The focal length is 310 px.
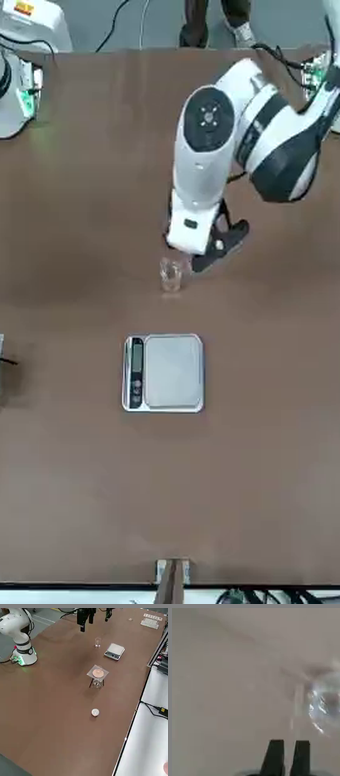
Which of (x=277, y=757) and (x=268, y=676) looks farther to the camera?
(x=268, y=676)

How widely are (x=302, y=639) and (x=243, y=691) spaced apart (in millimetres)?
106

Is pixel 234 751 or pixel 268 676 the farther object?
pixel 234 751

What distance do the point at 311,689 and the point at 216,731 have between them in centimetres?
14.7

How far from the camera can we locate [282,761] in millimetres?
141

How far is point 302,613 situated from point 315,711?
5.10 inches

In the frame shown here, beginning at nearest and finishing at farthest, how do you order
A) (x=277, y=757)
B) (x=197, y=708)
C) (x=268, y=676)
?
(x=277, y=757)
(x=268, y=676)
(x=197, y=708)

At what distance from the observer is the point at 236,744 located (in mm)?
456

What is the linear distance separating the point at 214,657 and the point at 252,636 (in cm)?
5.9

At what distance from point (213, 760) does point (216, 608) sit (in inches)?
8.62

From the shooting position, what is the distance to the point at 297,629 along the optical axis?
1.235 feet

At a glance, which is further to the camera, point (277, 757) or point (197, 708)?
point (197, 708)

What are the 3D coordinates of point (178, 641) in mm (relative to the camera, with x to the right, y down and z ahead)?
(-98, -66, 413)

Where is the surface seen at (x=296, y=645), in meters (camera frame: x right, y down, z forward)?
(0.051, -0.059, 0.385)

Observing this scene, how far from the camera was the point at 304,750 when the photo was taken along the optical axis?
0.140 meters

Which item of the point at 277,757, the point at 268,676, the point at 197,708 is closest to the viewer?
the point at 277,757

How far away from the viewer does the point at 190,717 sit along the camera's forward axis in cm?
45.3

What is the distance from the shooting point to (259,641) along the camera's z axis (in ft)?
1.288

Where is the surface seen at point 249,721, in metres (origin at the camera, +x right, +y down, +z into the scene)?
(-0.007, 0.040, 0.438)

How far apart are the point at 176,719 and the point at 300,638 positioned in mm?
208

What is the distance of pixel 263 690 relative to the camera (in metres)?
0.417

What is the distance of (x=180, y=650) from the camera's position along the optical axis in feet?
1.371

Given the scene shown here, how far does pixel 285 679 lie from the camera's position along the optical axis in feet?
1.328
